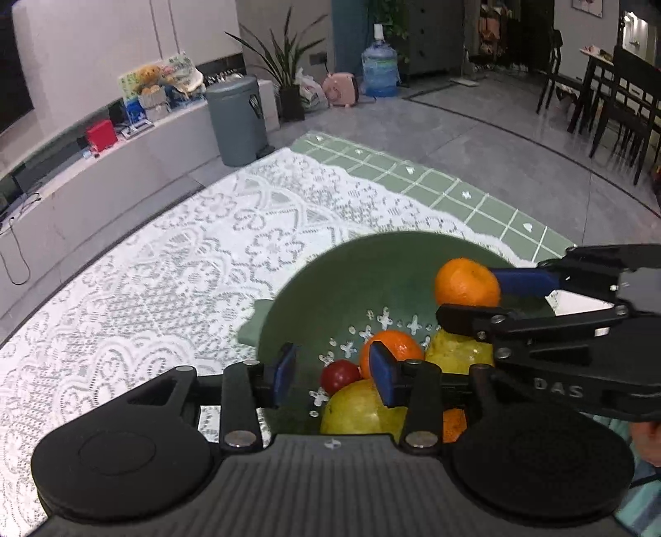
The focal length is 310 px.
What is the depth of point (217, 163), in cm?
142.7
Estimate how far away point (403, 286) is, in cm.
25.8
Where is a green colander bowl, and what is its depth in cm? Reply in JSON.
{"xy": [342, 280], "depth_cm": 23.7}
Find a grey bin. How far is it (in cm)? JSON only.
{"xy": [238, 120], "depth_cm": 121.8}
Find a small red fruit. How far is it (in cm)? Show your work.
Position in the image: (339, 374)
Endpoints: (320, 385), (356, 365)
Apparent span = √((356 - 320)² + (385 - 365)²) = 41 px
Actual span ≈ 3.1 cm
Depth = focal length × actual span / apparent span = 310 × 3.1 / 41 = 23.4 cm
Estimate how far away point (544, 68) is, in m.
3.264
